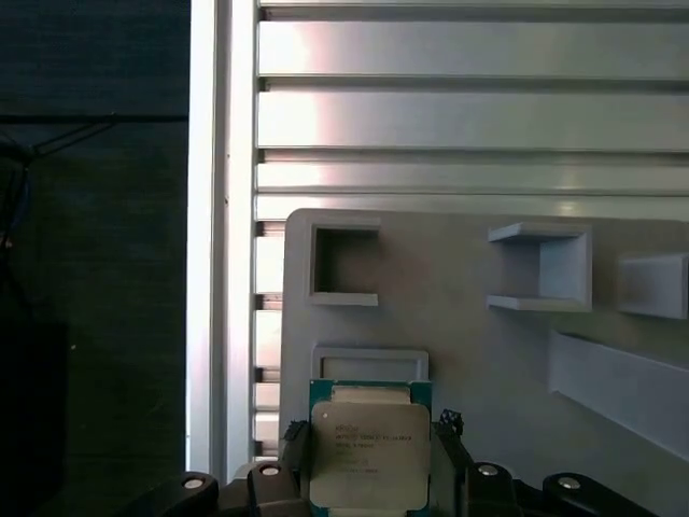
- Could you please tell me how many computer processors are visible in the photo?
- There is one computer processor visible.
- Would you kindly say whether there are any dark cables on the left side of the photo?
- Yes, there are.
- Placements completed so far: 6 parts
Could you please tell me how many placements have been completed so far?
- So far, 6 parts have been placed.
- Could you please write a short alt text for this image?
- A black robot gripper holds a processor over a grey fixture plate on a grooved metal surface.
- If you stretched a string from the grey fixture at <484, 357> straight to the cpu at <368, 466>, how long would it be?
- 100 millimetres
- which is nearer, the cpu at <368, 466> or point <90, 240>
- the cpu at <368, 466>
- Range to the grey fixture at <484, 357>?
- 224 millimetres
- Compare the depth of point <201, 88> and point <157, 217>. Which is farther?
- point <157, 217>
